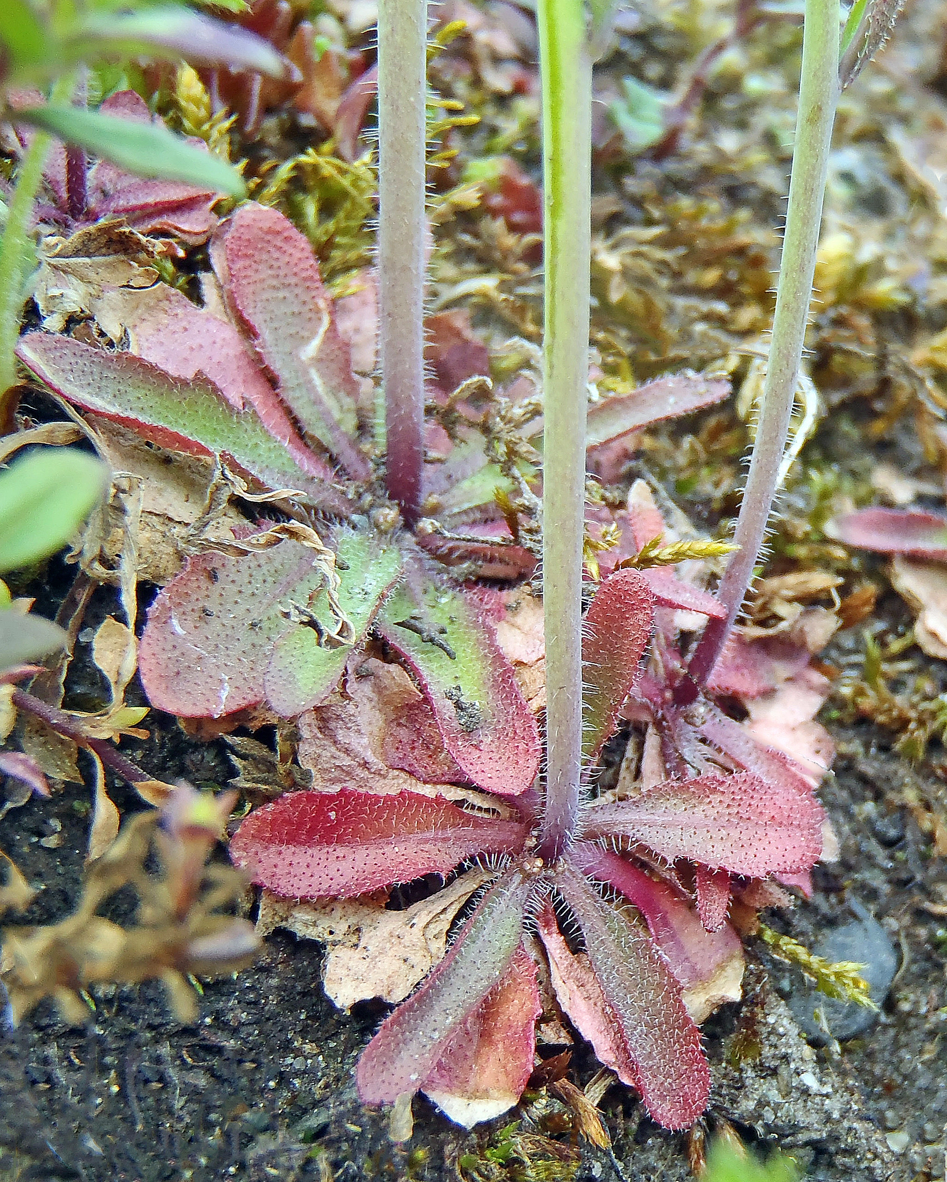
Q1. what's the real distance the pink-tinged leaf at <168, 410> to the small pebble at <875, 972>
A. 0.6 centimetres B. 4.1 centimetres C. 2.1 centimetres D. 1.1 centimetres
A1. B

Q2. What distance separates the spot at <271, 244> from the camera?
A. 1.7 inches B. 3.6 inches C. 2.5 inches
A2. C

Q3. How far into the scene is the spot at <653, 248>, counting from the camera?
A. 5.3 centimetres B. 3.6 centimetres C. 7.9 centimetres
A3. C

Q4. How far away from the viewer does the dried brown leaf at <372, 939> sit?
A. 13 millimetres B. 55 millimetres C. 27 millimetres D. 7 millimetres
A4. B

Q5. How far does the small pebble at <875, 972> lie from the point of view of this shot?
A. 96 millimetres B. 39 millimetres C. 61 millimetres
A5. C

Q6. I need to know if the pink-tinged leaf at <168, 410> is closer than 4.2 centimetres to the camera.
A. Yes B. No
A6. B

